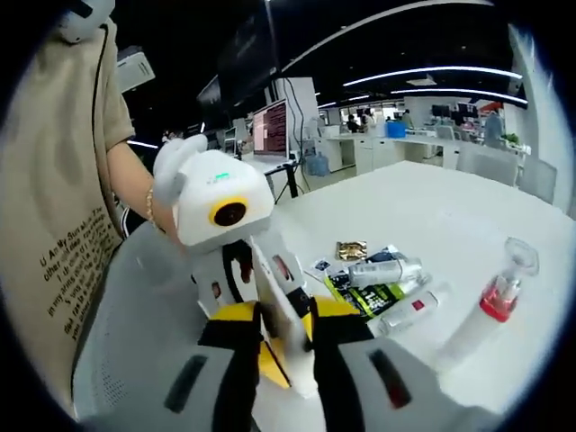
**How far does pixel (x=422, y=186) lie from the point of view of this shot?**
Pixel (x=422, y=186) sits about 0.569 meters away.

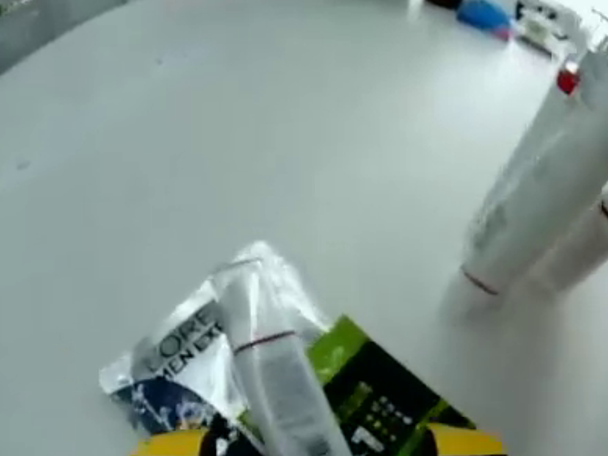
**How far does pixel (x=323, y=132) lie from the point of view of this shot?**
Pixel (x=323, y=132) sits about 0.257 meters away.

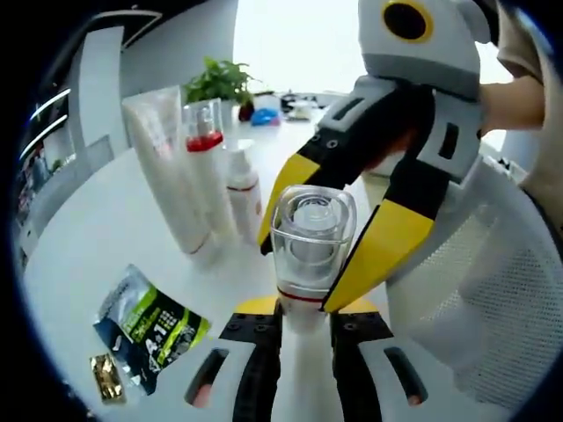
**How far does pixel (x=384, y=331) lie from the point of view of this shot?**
Pixel (x=384, y=331) sits about 0.063 meters away.

